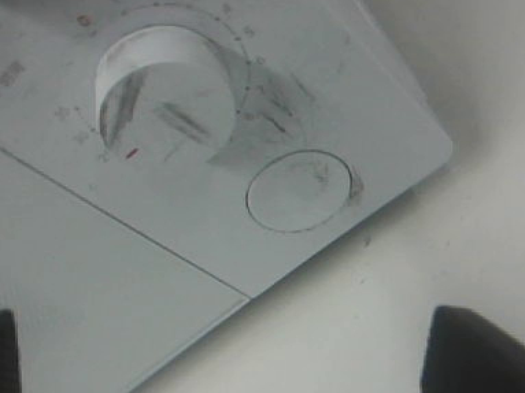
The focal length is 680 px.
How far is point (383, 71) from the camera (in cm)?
20.0
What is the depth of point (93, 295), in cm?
24.2
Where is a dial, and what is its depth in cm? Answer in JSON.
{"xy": [162, 84], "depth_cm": 17.1}
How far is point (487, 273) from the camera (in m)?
0.217
